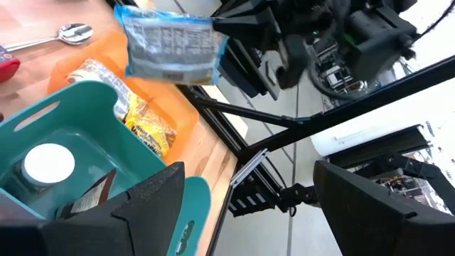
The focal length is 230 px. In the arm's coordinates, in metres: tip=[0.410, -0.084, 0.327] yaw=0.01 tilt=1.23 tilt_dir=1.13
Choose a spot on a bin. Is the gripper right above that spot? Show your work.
Bin: at (78, 107)
Going straight down, the gripper lands: below the picture
Gap right in the picture ≈ -0.037 m
Gap up in the picture ≈ 0.182 m
Picture right, in the arm's axes = (cos(yaw), sin(yaw)) = (cos(0.01), sin(0.01)) = (1.000, 0.010)
Picture up, in the arm's axes = (-sin(yaw), cos(yaw)) = (-0.010, 1.000)
Move = gap right · picture right + gap up · picture up = -0.037 · (1.000, 0.010) + 0.182 · (-0.010, 1.000) = (-0.039, 0.182) m
New position = tip + move = (0.410, -0.084) + (-0.039, 0.182) = (0.371, 0.098) m
Distance to move = √((-0.039)² + 0.182²) = 0.186 m
Lined up (within 0.02 m)? 0.186 ≥ 0.02, so no
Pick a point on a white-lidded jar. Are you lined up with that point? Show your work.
White-lidded jar: at (48, 163)
Going straight down, the gripper lands: below the picture
Gap right in the picture ≈ -0.042 m
Gap up in the picture ≈ 0.068 m
Picture right, in the arm's axes = (cos(yaw), sin(yaw)) = (cos(0.01), sin(0.01)) = (1.000, 0.010)
Picture up, in the arm's axes = (-sin(yaw), cos(yaw)) = (-0.010, 1.000)
Move = gap right · picture right + gap up · picture up = -0.042 · (1.000, 0.010) + 0.068 · (-0.010, 1.000) = (-0.043, 0.068) m
New position = tip + move = (0.410, -0.084) + (-0.043, 0.068) = (0.367, -0.016) m
Distance to move = √((-0.043)² + 0.068²) = 0.080 m
Lined up (within 0.02 m)? 0.080 ≥ 0.02, so no
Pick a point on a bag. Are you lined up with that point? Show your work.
Bag: at (170, 46)
Going straight down, the gripper lands: below the picture
Gap right in the picture ≈ 0.000 m
Gap up in the picture ≈ 0.224 m
Picture right, in the arm's axes = (cos(yaw), sin(yaw)) = (cos(0.01), sin(0.01)) = (1.000, 0.010)
Picture up, in the arm's axes = (-sin(yaw), cos(yaw)) = (-0.010, 1.000)
Move = gap right · picture right + gap up · picture up = 0.000 · (1.000, 0.010) + 0.224 · (-0.010, 1.000) = (-0.002, 0.224) m
New position = tip + move = (0.410, -0.084) + (-0.002, 0.224) = (0.408, 0.140) m
Distance to move = √((-0.002)² + 0.224²) = 0.224 m
Lined up (within 0.02 m)? 0.224 ≥ 0.02, so no
